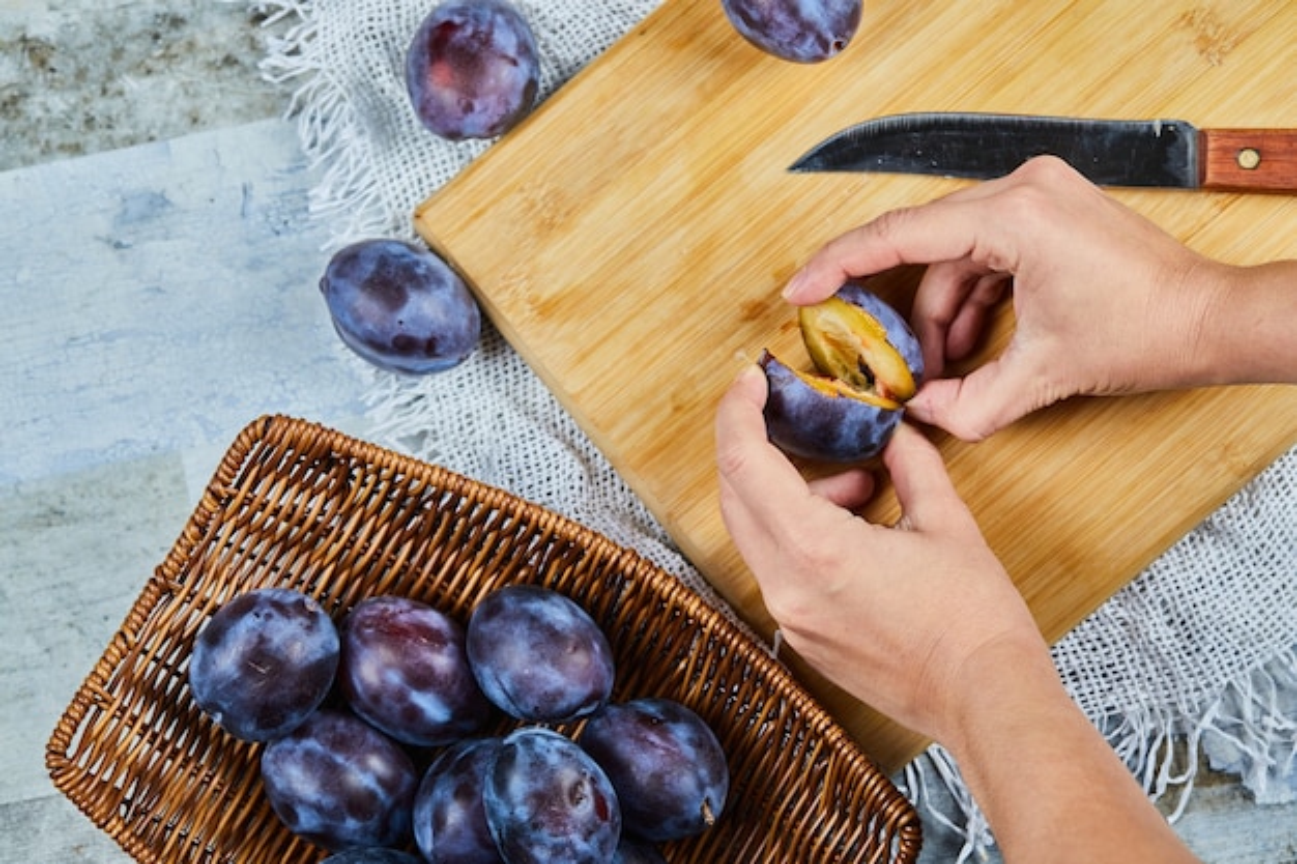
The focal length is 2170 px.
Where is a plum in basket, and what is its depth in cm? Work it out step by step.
Pixel: (264, 664)
Endpoints: (214, 720), (318, 603)
Span in the image = sqrt((318 - 214)^2 + (720 - 603)^2) = 157 px
Real span ≈ 5.2 cm
Depth = focal length * real span / span in the image = 2170 * 5.2 / 157 = 71.9 cm
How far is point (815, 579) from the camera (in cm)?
72.0
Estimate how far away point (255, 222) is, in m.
0.887
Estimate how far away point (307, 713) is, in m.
0.734
